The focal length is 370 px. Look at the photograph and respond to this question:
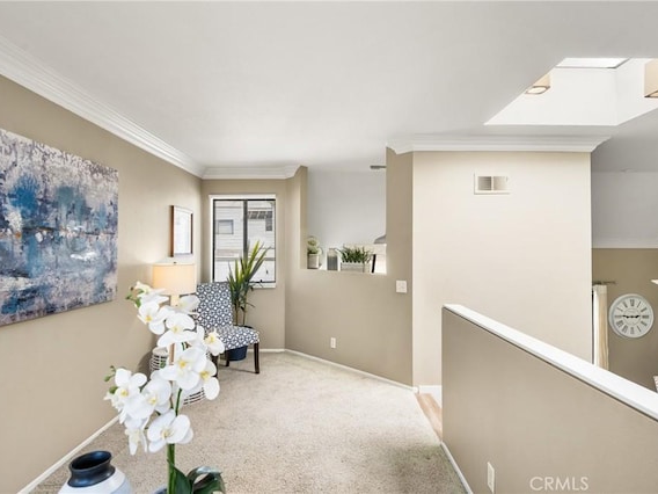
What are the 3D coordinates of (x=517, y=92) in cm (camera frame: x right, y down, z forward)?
(127, -104, 247)

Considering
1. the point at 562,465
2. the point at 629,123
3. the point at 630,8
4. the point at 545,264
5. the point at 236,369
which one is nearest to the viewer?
the point at 562,465

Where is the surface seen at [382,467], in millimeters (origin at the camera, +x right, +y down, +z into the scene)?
(344, 1403, 2363)

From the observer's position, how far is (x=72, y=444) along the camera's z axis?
253cm

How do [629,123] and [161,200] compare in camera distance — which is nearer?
[629,123]

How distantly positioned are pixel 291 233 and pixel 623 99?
3713 mm

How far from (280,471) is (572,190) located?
3490 mm

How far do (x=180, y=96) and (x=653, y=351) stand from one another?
598 centimetres

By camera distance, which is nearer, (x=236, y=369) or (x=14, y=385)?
(x=14, y=385)

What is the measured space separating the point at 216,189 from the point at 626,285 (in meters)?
5.46

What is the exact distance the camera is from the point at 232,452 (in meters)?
2.57

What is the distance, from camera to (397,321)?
373 centimetres

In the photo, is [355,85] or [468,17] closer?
[468,17]

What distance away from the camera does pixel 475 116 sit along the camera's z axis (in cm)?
293

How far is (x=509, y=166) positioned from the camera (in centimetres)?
357

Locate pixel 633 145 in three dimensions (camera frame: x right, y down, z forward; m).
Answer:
(2.93, -0.97, 3.50)

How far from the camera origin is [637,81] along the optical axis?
9.30 ft

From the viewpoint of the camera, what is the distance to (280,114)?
9.62 feet

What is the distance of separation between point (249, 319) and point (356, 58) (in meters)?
3.86

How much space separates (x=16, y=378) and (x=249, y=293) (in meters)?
3.06

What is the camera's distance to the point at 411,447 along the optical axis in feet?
8.53

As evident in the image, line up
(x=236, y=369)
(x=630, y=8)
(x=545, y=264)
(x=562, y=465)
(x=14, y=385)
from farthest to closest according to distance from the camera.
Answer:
(x=236, y=369) → (x=545, y=264) → (x=14, y=385) → (x=630, y=8) → (x=562, y=465)

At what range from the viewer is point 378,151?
4102 millimetres
